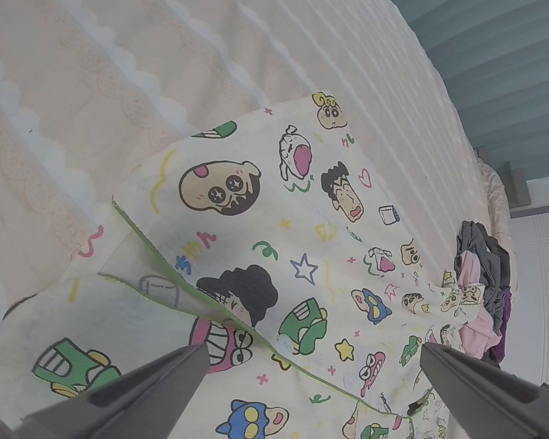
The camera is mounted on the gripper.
The range from the camera to the point at x=458, y=212 is 50.2 cm.
The point at x=247, y=244 appears at a camera distance of 15.9 cm.
Looking at the point at x=276, y=109 and the point at x=285, y=288, what sits nearer the lens is the point at x=285, y=288.
The point at x=283, y=144 is at a depth of 19.4 cm.
Comparing how far the point at x=256, y=108 and the point at x=362, y=89 are from the camera, the nearer is the point at x=256, y=108.
